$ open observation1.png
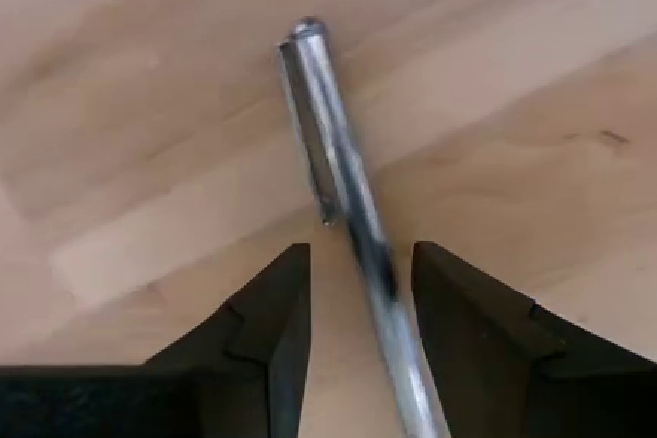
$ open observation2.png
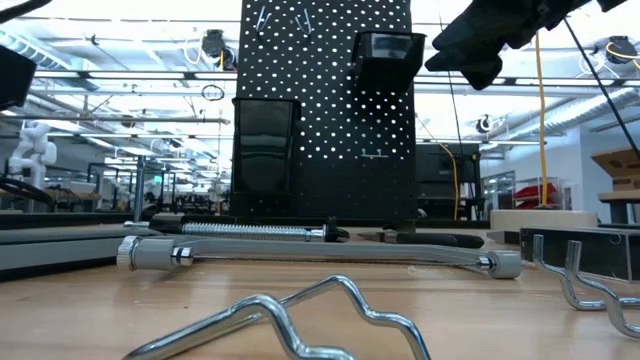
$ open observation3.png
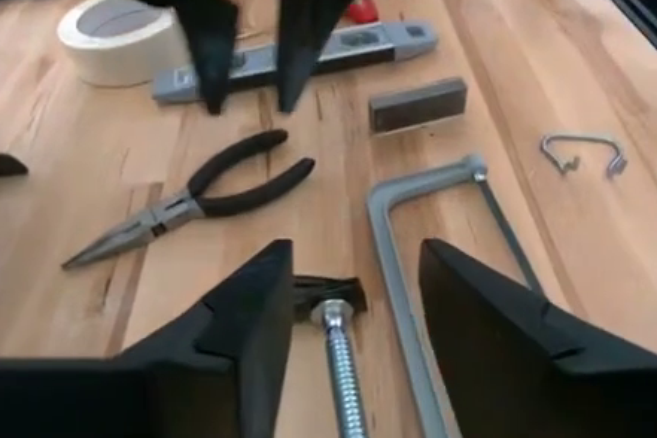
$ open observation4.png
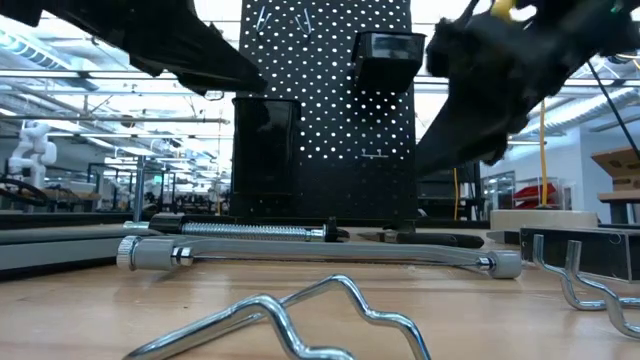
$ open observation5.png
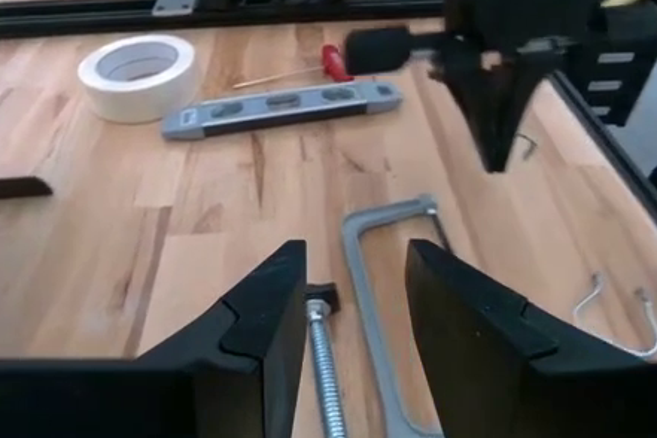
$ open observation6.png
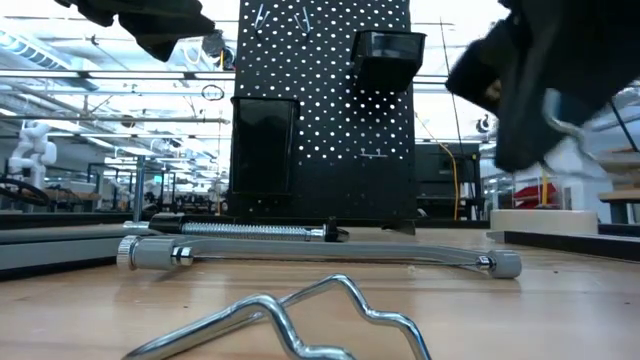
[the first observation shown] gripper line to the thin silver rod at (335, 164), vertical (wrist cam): 22 mm up
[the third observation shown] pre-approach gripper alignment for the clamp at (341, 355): 0 mm left and 88 mm down
